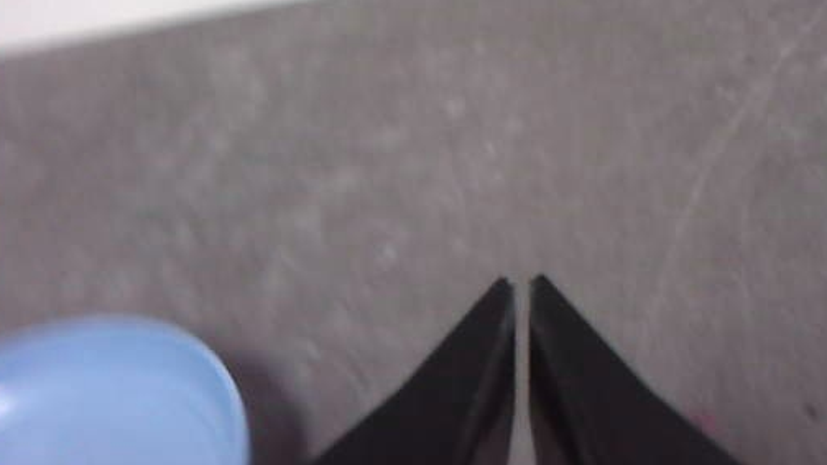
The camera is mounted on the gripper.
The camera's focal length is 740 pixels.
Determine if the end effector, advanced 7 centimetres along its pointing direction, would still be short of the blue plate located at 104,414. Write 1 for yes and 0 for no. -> 1
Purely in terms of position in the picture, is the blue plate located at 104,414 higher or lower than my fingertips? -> In the picture, the blue plate located at 104,414 appears lower than the fingertips.
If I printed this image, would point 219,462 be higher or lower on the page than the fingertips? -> In the image, point 219,462 appears lower than the fingertips.
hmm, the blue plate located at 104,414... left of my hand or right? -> Left for the blue plate located at 104,414.
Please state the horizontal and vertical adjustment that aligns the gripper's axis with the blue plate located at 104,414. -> Move the gripper 16.6 centimetres to the left and 14.4 centimetres down.
